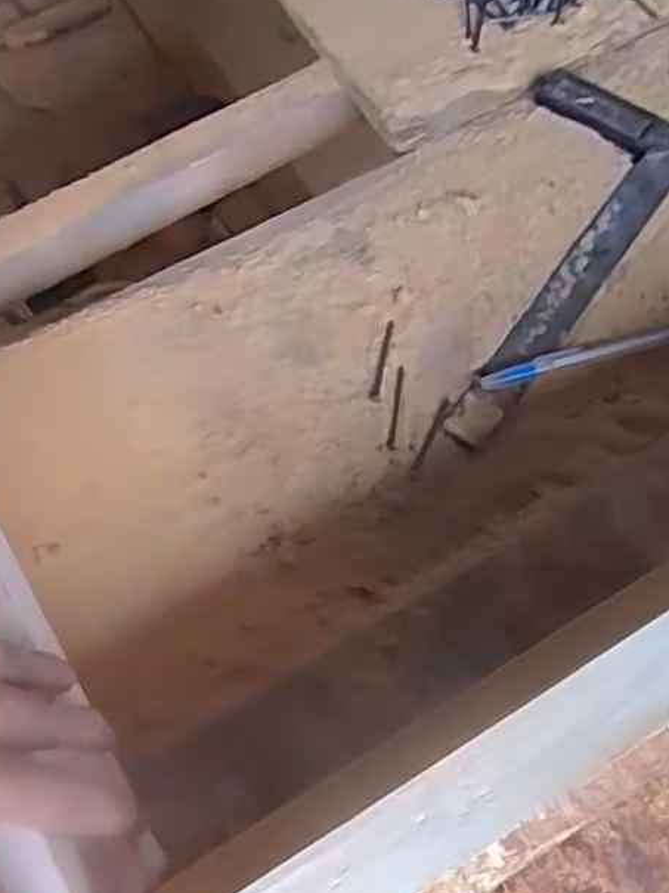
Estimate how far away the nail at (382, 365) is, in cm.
45.5
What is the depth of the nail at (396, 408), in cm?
44.7
